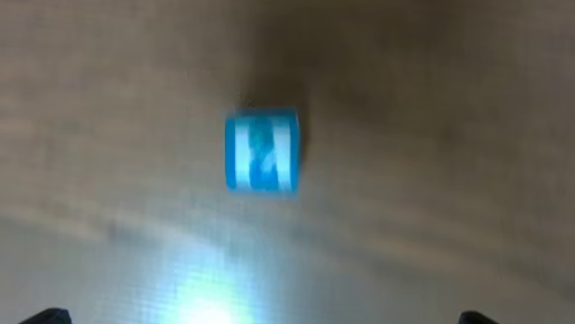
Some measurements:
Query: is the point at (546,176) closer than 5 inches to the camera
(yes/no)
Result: no
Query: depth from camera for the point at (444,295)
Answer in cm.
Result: About 19.8 centimetres.
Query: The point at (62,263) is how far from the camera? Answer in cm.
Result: Close to 20.1 centimetres.
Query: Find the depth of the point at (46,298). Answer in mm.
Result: About 202 millimetres.
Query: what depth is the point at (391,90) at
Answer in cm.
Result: The point at (391,90) sits about 19.3 centimetres away.
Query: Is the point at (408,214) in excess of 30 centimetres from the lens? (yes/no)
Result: no
